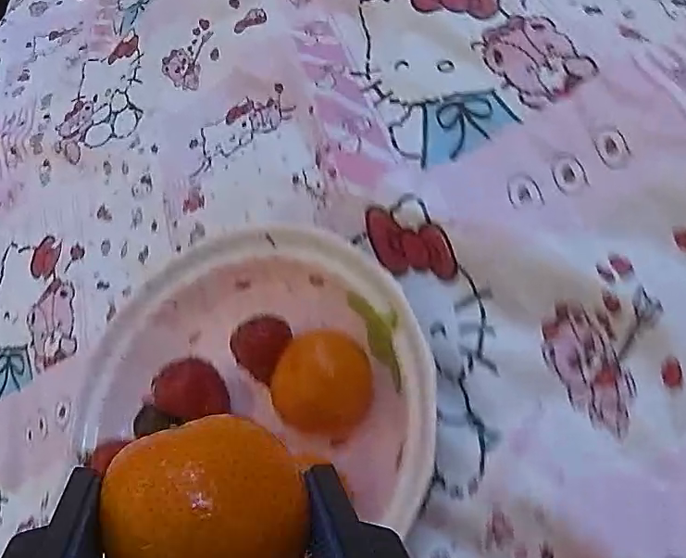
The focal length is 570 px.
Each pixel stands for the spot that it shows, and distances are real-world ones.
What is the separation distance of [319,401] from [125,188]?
227mm

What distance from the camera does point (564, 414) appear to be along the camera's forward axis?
0.200 m

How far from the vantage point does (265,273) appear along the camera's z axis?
0.283 meters

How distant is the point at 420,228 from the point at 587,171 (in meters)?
0.077

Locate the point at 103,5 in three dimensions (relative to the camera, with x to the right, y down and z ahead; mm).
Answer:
(-245, -312, 542)

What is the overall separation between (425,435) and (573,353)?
0.065 meters

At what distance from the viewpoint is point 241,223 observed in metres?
0.300

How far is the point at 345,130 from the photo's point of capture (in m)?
0.278

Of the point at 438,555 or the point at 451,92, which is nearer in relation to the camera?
the point at 438,555

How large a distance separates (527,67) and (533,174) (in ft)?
0.197

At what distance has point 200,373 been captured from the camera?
260 millimetres

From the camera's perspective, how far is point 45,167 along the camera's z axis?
421 millimetres

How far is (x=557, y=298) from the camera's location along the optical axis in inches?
8.30

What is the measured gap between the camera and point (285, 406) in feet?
0.748

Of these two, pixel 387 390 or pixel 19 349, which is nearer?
pixel 387 390

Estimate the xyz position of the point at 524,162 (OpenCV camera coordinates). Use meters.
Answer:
(0.080, -0.050, 0.236)

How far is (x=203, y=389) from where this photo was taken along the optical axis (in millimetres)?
257

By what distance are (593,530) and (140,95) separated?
0.410 m

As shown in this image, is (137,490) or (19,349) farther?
(19,349)

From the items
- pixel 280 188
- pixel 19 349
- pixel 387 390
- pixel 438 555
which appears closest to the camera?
pixel 438 555

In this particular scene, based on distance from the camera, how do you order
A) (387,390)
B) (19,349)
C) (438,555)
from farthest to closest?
(19,349) > (387,390) > (438,555)

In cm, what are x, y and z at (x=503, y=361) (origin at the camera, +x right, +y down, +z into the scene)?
(6.4, 3.1, 21.8)

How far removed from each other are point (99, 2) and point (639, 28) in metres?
0.560
